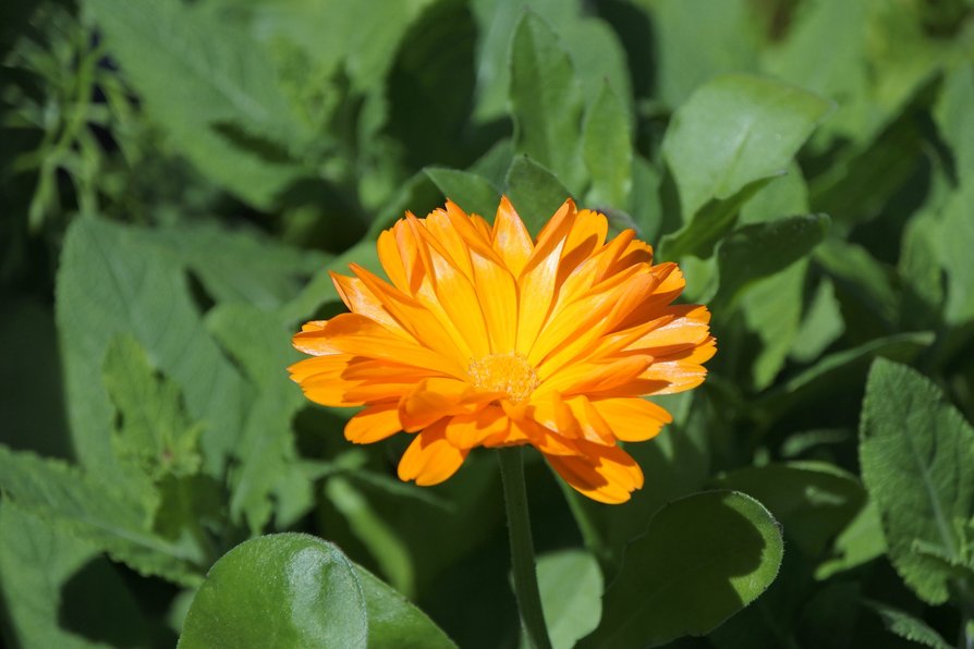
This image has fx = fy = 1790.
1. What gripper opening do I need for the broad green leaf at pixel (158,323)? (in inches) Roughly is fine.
1 inch
